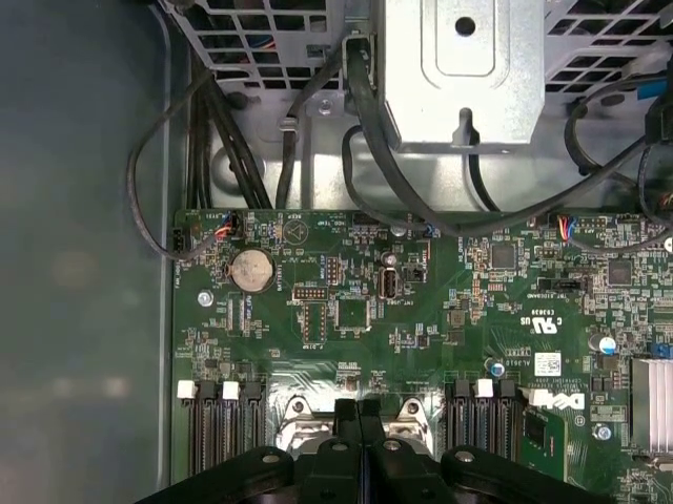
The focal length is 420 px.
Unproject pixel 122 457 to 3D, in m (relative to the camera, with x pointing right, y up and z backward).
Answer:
(-0.083, -0.079, -0.163)

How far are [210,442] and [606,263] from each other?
213 millimetres

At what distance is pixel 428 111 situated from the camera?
0.124 meters

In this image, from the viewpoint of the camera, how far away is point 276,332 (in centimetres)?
20.4

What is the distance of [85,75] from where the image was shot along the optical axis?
5.31 inches

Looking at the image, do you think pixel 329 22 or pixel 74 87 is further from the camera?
pixel 329 22

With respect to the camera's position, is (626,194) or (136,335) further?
(626,194)

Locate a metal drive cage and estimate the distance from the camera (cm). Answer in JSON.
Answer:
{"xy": [463, 75], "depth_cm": 12.4}

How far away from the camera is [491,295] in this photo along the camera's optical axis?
204 millimetres

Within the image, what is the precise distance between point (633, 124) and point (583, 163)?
58 millimetres

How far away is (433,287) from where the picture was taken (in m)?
0.204

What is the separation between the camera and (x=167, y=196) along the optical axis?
20.0 centimetres

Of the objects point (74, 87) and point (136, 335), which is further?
point (136, 335)

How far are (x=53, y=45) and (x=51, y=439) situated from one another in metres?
0.114

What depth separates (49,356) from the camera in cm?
11.9

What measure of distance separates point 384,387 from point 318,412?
0.112 ft

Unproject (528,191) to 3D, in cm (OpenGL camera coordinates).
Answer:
(10.2, 3.4, -21.9)

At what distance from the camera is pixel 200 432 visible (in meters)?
0.200
